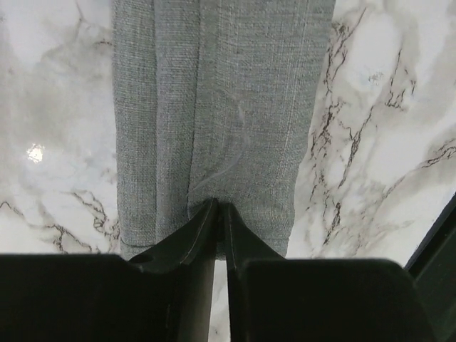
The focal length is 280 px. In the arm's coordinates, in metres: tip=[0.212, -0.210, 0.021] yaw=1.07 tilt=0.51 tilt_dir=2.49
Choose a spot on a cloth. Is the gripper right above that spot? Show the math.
Cloth: at (216, 76)
Where the gripper would land: (217, 209)
Gap right in the image ≈ 0.001 m
Gap up in the image ≈ 0.068 m
Image right, in the arm's axes = (cos(yaw), sin(yaw)) = (cos(1.07), sin(1.07)) = (0.480, 0.877)
Image up, in the arm's axes = (-sin(yaw), cos(yaw)) = (-0.877, 0.480)
Move = gap right · image right + gap up · image up = 0.001 · (0.480, 0.877) + 0.068 · (-0.877, 0.480) = (-0.059, 0.034) m
Goal = tip + move = (0.212, -0.210) + (-0.059, 0.034) = (0.153, -0.176) m
Distance to move = √((-0.059)² + 0.034²) = 0.068 m
Lined up (within 0.02 m)? 0.068 ≥ 0.02, so no
